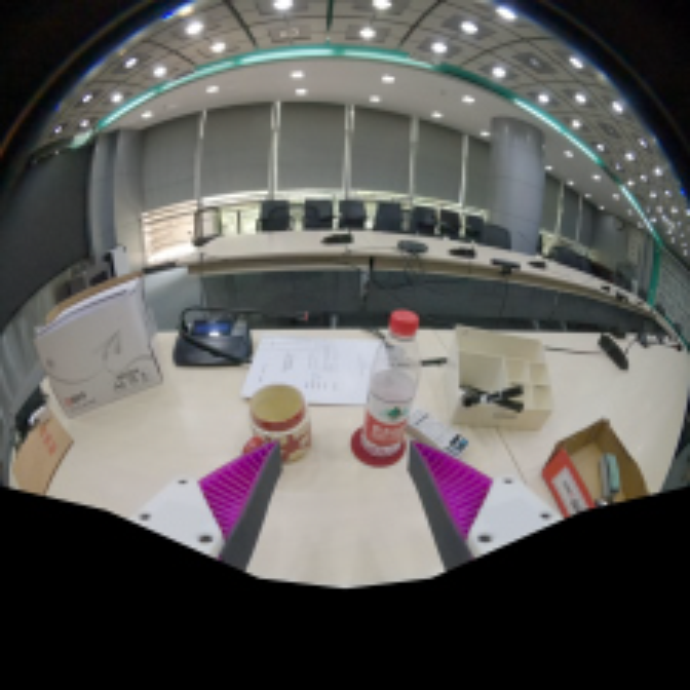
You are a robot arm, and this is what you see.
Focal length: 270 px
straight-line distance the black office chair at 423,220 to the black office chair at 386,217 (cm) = 87.4
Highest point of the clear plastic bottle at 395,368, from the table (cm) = 23.2
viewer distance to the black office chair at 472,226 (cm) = 507.6
